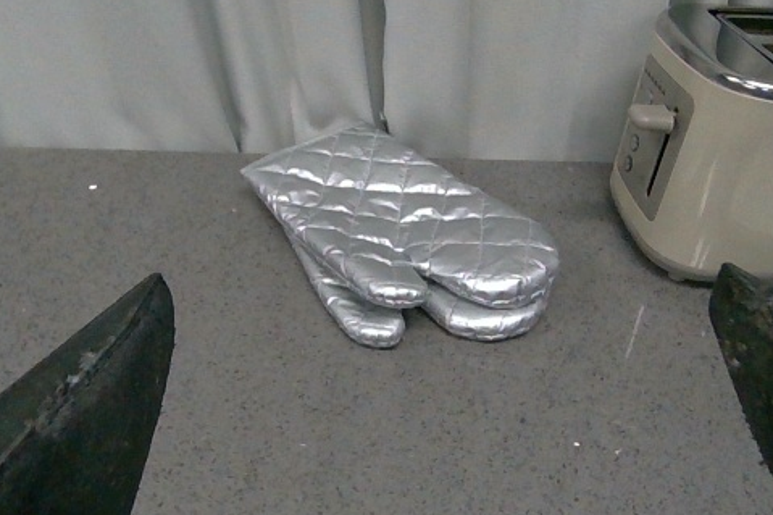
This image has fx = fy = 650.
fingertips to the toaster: 42.4 cm
